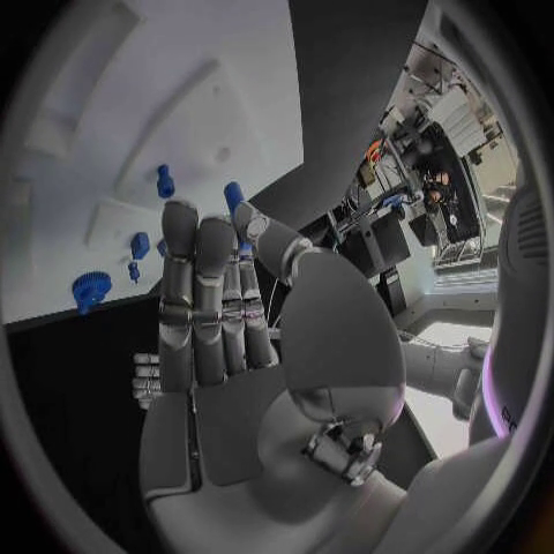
Between pixel (199, 197) and pixel (255, 194), the one more in the foreground is pixel (199, 197).
In camera coordinates, pixel (382, 223) has a depth of 88.5 cm.
The range from the camera to pixel (359, 260) is 101.7 cm.
